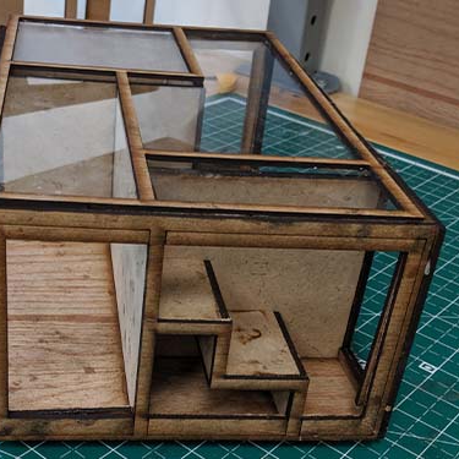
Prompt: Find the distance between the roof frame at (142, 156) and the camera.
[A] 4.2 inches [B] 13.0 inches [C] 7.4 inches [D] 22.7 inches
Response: [D]

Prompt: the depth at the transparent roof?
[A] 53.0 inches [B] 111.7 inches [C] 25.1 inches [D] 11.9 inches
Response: [C]

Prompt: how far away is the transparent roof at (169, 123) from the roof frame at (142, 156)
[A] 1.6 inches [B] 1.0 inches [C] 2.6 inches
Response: [C]

